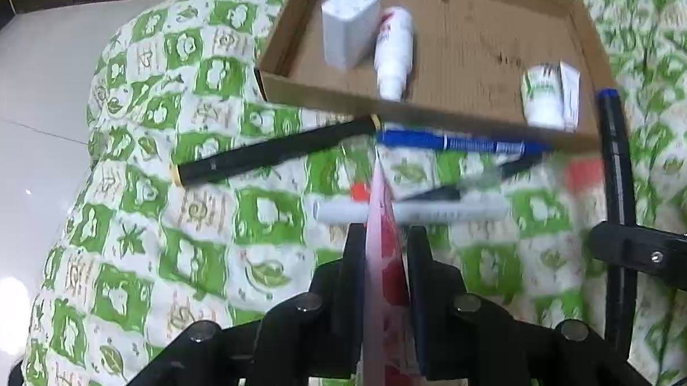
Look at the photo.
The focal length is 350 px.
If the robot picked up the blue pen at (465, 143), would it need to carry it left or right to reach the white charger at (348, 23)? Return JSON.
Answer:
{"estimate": "left"}
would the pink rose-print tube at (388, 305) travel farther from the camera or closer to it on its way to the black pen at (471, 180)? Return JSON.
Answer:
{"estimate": "farther"}
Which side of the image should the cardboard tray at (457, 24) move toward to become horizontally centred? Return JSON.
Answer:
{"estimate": "left"}
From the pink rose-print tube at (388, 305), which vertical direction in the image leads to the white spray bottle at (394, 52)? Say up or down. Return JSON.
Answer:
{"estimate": "up"}
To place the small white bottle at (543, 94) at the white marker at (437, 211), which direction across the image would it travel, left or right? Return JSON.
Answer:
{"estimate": "left"}
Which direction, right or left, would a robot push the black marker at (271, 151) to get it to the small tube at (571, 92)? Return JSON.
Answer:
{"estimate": "right"}
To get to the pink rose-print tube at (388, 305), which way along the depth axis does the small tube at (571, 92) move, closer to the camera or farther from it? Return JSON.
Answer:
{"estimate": "closer"}
